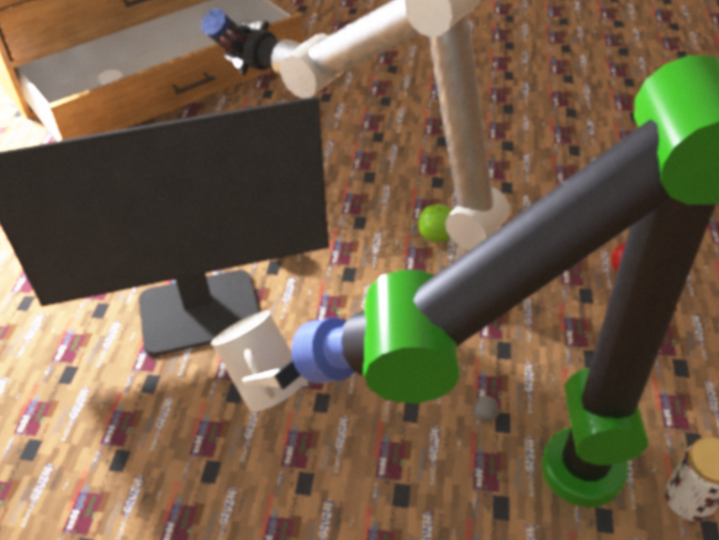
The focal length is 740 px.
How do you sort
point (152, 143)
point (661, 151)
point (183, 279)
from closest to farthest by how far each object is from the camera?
point (661, 151) < point (152, 143) < point (183, 279)

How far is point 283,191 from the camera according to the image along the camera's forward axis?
1.27 metres

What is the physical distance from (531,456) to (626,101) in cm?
107.2

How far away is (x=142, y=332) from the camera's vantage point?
137.8 cm

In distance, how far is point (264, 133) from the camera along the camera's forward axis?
1.18 metres

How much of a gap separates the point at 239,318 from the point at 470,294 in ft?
2.44

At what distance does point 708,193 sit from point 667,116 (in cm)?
8.3

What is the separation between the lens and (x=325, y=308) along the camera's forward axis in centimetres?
142.1

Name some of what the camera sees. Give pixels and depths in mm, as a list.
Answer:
- mug [255, 356]: 956 mm
- bottle [225, 32]: 1341 mm
- jar [703, 479]: 1035 mm

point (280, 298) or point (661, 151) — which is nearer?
point (661, 151)

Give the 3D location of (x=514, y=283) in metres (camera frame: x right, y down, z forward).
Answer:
(0.150, 0.014, 0.725)

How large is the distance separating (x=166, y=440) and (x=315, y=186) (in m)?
0.49

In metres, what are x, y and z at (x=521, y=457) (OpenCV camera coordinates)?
(0.260, 0.301, 1.190)

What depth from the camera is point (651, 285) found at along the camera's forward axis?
31.97 inches

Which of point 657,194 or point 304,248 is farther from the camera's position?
point 304,248

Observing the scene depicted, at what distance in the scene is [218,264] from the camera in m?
1.34

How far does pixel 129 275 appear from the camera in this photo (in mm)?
1303

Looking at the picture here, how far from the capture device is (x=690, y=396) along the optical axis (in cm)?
126.5
